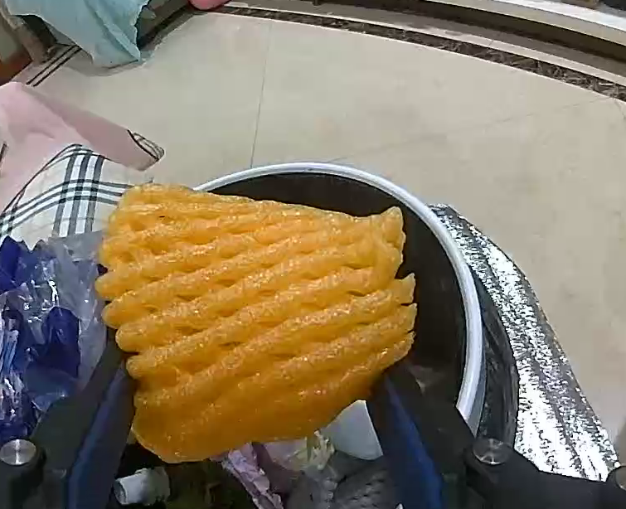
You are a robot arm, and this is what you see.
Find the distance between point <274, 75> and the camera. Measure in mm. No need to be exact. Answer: The camera is separated from point <274, 75> by 1342 mm.
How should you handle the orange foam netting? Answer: Grip it gently but securely, since it is soft and squashes easily.
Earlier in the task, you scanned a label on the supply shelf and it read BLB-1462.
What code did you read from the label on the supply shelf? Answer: The label read BLB-1462.
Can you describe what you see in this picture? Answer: A gripper holds a piece of orange foam netting over an open bin with a white rim and rubbish inside, on a pale tiled floor with fabric and blue plastic nearby.
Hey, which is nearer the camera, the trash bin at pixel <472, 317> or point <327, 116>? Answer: Between the trash bin at pixel <472, 317> and point <327, 116>, the lens is nearest to the trash bin at pixel <472, 317>.
